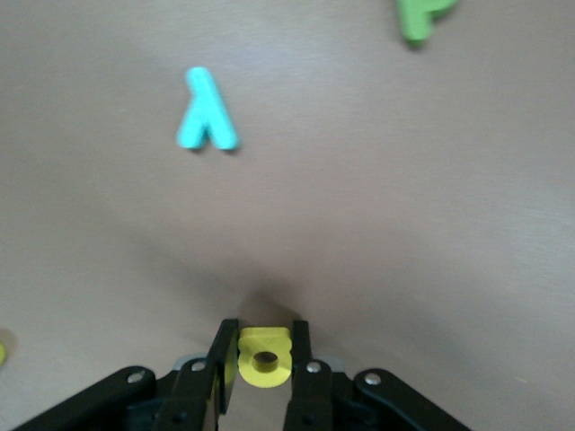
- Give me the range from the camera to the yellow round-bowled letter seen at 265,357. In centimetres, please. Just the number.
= 16
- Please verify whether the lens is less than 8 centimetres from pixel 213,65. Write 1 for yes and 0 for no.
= 0
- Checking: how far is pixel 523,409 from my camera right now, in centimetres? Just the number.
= 16
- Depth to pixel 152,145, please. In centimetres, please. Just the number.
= 15
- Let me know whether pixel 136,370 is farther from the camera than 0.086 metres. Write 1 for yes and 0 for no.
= 1
